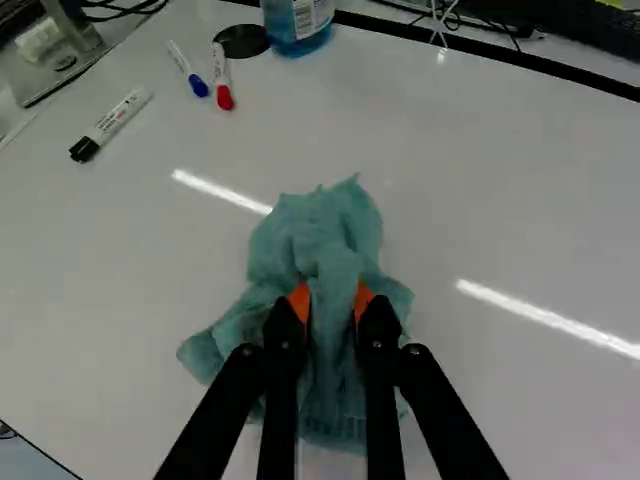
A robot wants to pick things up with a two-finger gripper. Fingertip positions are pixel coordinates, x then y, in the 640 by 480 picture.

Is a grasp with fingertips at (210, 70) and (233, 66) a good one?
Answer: Yes

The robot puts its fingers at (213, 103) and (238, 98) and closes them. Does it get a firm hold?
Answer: No

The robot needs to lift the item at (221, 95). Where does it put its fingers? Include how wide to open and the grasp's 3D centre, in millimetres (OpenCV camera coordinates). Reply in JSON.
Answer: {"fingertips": [[209, 81], [237, 76]], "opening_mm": 36, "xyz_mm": [-141, -227, 315]}

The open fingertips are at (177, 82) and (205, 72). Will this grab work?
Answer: Yes

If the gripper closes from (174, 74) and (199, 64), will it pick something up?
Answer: Yes

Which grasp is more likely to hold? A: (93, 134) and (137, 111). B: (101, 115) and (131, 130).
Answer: B

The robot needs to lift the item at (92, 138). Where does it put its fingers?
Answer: [[104, 112], [124, 137]]

